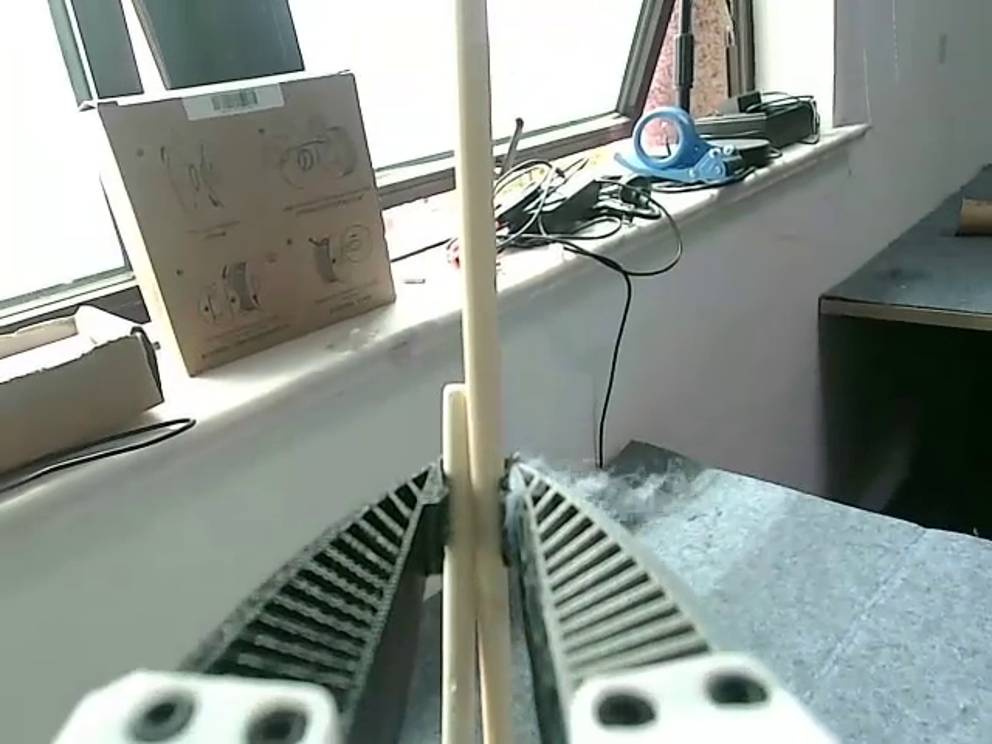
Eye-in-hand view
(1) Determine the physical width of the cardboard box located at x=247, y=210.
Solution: 187 mm.
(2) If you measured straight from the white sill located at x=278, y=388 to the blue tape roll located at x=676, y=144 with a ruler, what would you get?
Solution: 627 mm.
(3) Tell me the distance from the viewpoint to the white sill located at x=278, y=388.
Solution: 473 mm.
